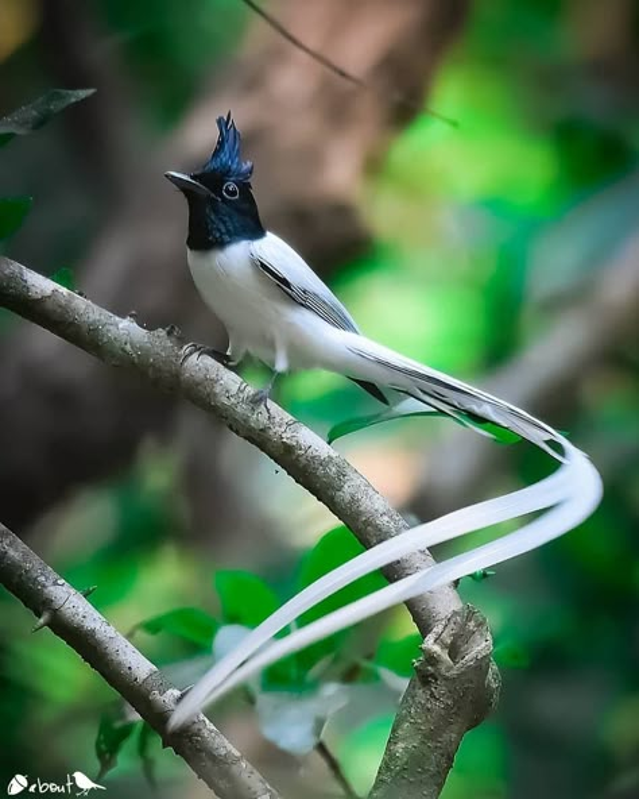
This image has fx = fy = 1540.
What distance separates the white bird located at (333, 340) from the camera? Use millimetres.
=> 660
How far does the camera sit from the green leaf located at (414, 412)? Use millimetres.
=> 636
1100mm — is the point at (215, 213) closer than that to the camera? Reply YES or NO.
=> YES
